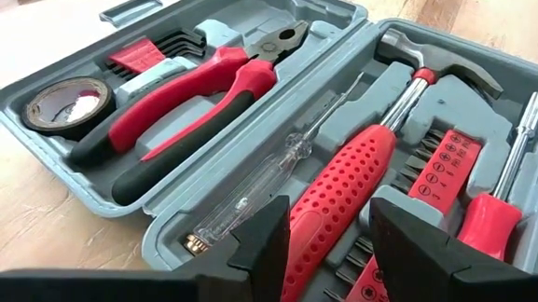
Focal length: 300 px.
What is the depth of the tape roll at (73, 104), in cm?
15.4
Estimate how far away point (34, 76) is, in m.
0.167
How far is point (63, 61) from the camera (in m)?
0.176
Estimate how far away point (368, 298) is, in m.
0.108
